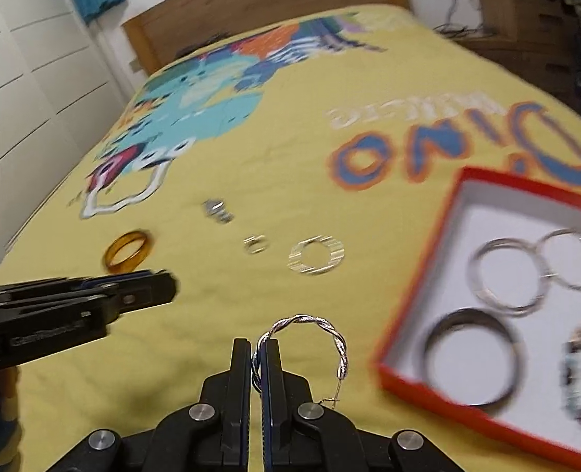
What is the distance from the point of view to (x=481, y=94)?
43.7 cm

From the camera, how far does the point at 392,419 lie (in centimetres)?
16.8

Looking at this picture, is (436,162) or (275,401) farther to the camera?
(436,162)

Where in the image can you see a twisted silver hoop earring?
[312, 331]

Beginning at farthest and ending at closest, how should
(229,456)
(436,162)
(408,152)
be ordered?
(408,152)
(436,162)
(229,456)

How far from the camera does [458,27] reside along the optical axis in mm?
1315

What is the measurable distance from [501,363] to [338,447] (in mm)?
169

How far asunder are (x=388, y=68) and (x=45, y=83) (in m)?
1.591

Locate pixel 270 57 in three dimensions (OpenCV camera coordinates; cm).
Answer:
(-6.1, -70.0, 111.5)

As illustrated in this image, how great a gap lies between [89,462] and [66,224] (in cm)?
66.8

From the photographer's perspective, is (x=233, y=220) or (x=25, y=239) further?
(x=25, y=239)

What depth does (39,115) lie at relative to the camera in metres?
1.131

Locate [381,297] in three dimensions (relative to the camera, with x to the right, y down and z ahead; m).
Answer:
(0.069, 0.045, 0.233)

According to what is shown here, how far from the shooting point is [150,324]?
27.9cm

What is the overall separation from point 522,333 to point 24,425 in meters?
0.494

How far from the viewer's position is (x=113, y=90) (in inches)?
67.68

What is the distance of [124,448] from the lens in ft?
0.187

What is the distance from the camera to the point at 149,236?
39.3 centimetres
